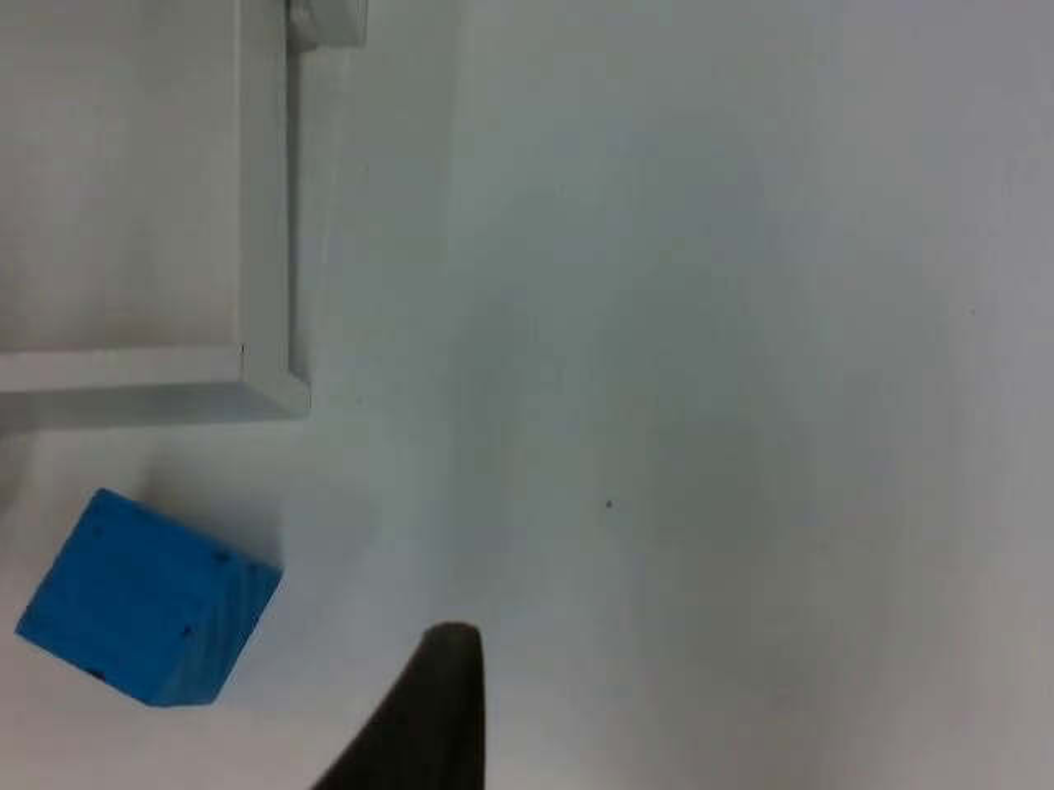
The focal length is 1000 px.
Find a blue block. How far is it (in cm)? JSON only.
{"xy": [145, 601], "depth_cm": 29.9}
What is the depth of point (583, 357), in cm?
36.4
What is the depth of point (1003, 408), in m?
0.350
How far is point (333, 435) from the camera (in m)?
0.363
